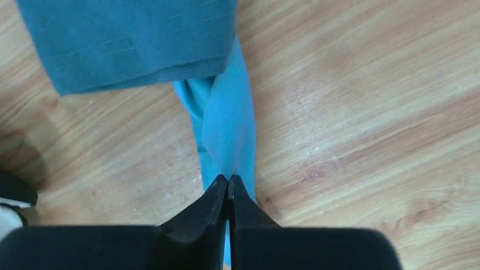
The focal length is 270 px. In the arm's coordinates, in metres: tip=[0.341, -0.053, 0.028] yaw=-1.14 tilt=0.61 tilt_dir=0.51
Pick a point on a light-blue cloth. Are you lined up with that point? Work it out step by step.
Light-blue cloth: pixel (215, 96)
Spot straight below the gripper: (231, 174)
Gap right in the picture ~ -0.006 m
Gap up in the picture ~ 0.047 m
Picture right, in the arm's axes = (cos(yaw), sin(yaw)) = (cos(-1.14), sin(-1.14)) = (0.418, -0.909)
Picture up, in the arm's axes = (-sin(yaw), cos(yaw)) = (0.909, 0.418)
Move = gap right * picture right + gap up * picture up = -0.006 * (0.418, -0.909) + 0.047 * (0.909, 0.418) = (0.040, 0.025) m
Goal = tip + move = (0.341, -0.053) + (0.040, 0.025) = (0.381, -0.028) m
Distance to move = sqrt(0.040**2 + 0.025**2) = 0.047 m
Lined up (within 0.02 m)? 0.047 >= 0.02, so no
